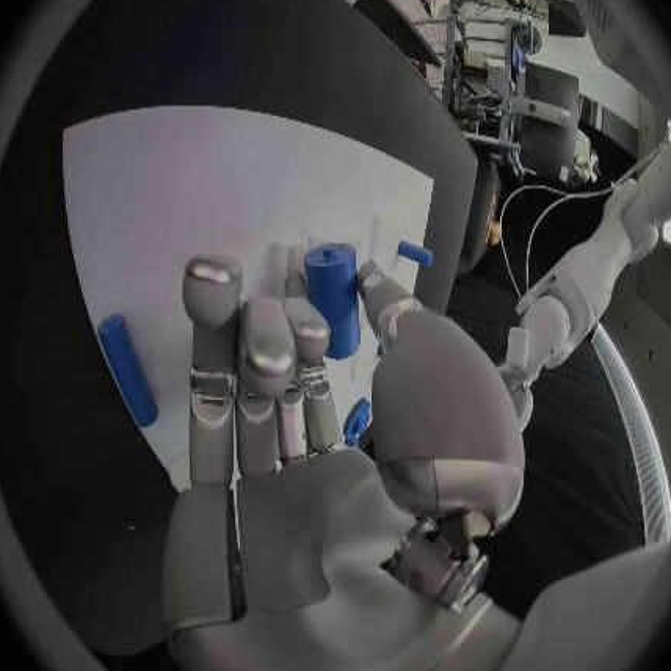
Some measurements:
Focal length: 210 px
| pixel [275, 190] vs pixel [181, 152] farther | pixel [275, 190] |
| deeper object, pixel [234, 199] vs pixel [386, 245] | pixel [386, 245] |
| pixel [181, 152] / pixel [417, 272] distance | 0.345 metres |
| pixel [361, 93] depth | 0.128 metres |
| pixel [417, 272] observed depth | 0.337 metres |
